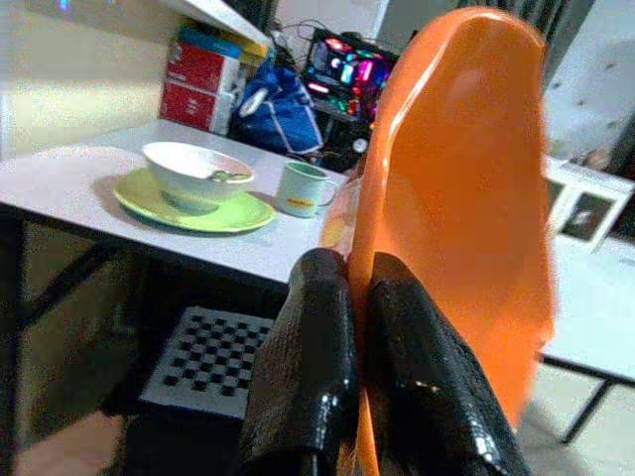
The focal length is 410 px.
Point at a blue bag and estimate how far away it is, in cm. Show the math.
Location: (274, 118)
Edges: (244, 93), (319, 130)
Span in the image = sqrt((319 - 244)^2 + (130 - 93)^2) = 84 px
Physical span ≈ 23.7 cm
Depth = focal length * physical span / span in the image = 410 * 23.7 / 84 = 115.7 cm
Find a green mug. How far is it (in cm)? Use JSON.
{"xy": [303, 183], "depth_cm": 65.5}
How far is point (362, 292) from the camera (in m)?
0.08
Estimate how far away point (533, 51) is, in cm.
14.6
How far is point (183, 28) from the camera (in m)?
1.06
